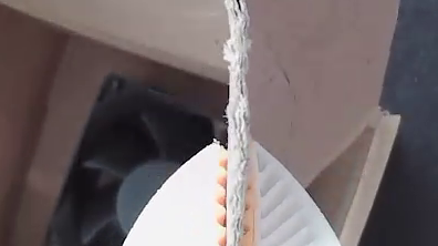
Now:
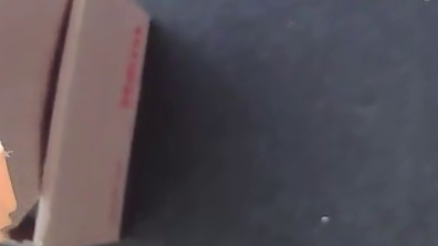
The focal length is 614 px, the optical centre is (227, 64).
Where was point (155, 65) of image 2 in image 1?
[389, 198]
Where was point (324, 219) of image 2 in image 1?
out of view
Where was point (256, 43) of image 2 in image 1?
out of view
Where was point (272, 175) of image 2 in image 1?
out of view
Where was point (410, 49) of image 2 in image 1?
out of view
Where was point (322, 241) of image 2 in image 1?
out of view
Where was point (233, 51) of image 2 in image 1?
out of view
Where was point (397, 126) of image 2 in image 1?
out of view
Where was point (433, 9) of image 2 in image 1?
out of view
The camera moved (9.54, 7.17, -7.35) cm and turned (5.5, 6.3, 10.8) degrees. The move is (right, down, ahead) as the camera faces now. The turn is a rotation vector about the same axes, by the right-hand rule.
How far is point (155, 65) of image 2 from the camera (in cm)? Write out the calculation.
Match in image 1: (389, 198)
Lens distortion: too large to triangulate
Depth by eye ≈ 33.2 cm
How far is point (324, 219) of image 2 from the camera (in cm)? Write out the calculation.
Match in image 1: out of view, so can't triangulate
Depth by eye ≈ 29.7 cm
